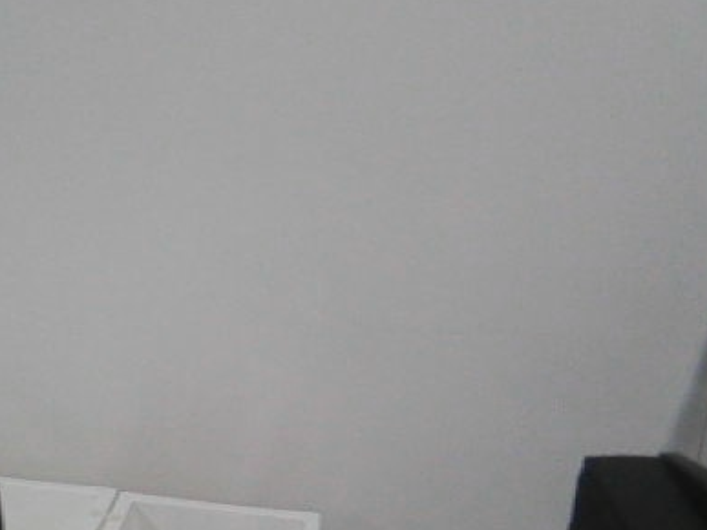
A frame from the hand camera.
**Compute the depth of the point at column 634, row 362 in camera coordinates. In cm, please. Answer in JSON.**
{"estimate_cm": 72.4}

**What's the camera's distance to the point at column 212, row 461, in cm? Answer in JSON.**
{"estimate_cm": 75.5}

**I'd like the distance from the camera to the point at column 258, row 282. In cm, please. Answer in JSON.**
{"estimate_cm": 71.1}

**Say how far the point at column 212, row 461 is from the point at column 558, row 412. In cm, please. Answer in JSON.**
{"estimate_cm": 28.6}

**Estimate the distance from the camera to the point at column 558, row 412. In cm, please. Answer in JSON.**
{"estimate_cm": 73.6}

